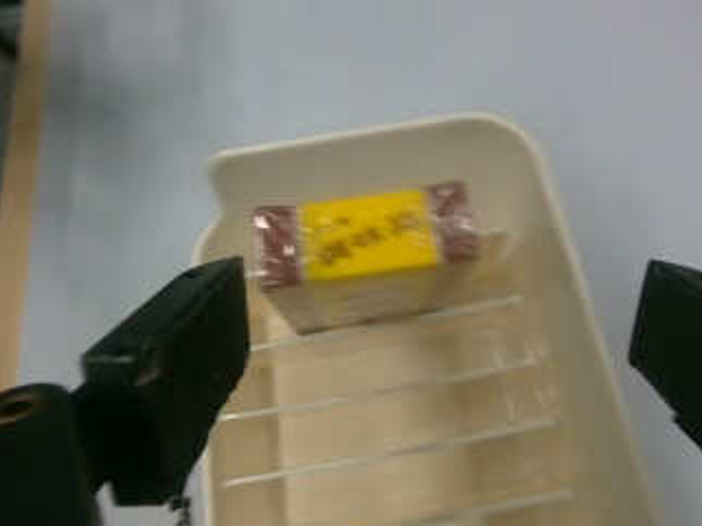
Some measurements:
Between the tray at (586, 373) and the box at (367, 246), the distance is 9 centimeters.
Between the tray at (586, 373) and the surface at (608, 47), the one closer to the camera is the tray at (586, 373).
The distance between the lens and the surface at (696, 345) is 7 centimeters.
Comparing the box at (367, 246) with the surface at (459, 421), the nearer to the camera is the box at (367, 246).
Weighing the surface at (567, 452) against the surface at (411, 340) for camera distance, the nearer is the surface at (567, 452).
